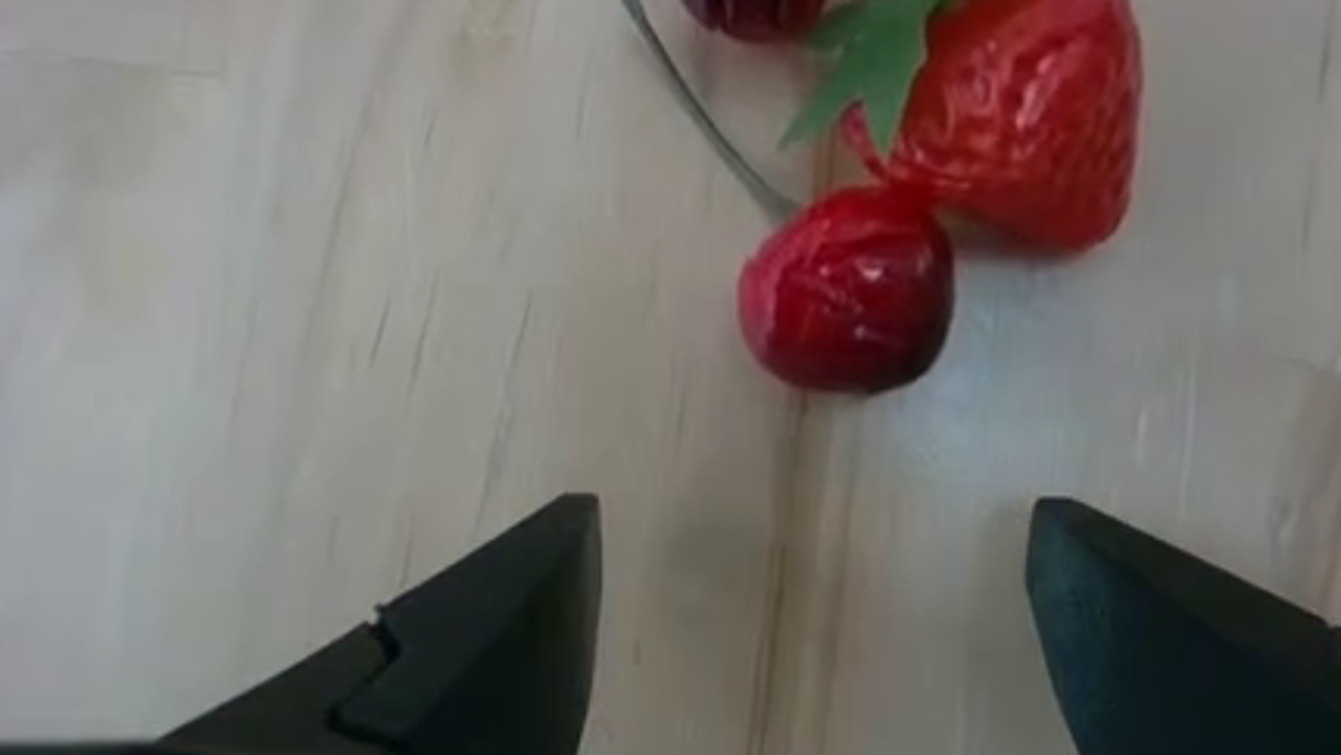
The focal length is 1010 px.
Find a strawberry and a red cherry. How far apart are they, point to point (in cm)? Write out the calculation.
Strawberry: at (1030, 79), depth ~ 9.6 cm
Red cherry: at (849, 288), depth ~ 10.3 cm
Offset in the image plane ~ 2.5 cm
Depth offset = 10.3 - 9.6 = 0.7 cm
Total distance = sqrt(offset in the image plane**2 + depth offset**2) = sqrt(2.5**2 + 0.7**2) = 2.6 cm
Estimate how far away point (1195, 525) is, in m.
0.116
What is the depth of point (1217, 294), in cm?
11.9
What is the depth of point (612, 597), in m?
0.117
